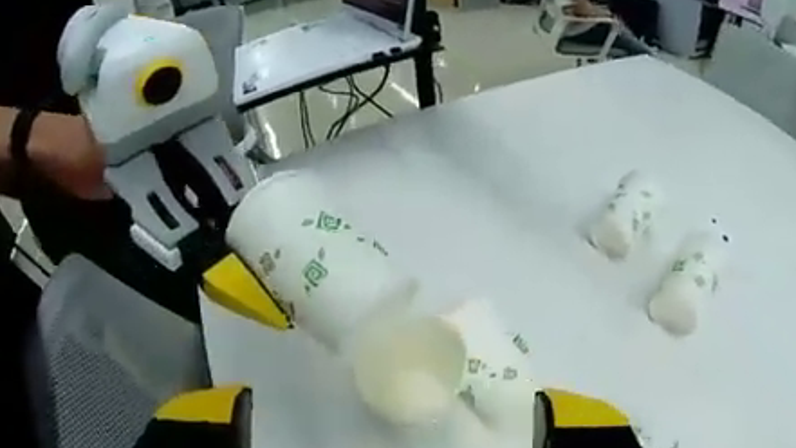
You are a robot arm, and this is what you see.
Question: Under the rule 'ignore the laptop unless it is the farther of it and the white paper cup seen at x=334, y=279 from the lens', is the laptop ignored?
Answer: no

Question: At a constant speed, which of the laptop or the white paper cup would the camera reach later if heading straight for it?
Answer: the laptop

